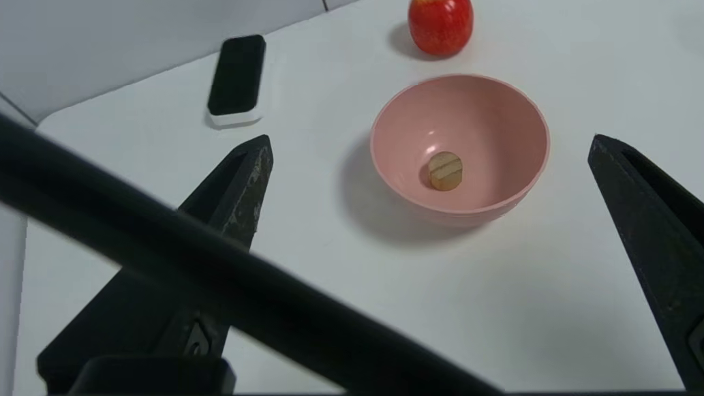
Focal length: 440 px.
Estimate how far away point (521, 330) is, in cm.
33.8
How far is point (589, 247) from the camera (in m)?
0.37
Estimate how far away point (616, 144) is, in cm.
11.2
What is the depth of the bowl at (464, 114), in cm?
39.8
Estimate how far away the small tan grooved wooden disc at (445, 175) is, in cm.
42.9
